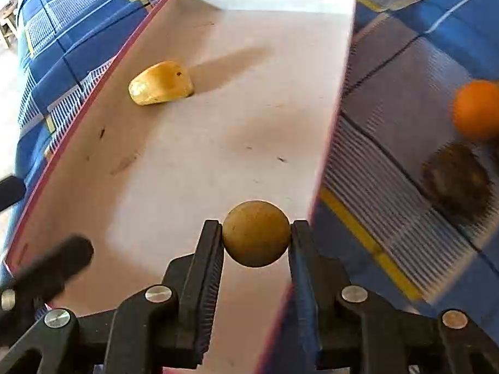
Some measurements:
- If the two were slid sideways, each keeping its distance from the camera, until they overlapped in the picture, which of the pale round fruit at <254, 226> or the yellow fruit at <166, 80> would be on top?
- the pale round fruit
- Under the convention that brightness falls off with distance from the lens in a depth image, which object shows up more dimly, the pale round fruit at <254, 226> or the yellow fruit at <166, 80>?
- the yellow fruit
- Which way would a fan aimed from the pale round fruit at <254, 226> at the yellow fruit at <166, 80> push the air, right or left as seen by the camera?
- left
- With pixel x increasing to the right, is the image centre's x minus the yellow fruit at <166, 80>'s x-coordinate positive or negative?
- positive
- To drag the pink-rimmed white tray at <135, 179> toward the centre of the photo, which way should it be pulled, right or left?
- right
